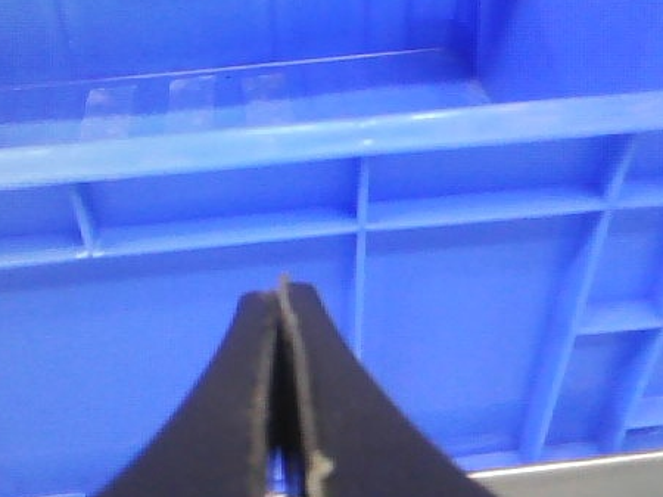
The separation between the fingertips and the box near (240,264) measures 6.7 cm.
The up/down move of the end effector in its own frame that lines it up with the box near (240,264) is 2.2 cm down.
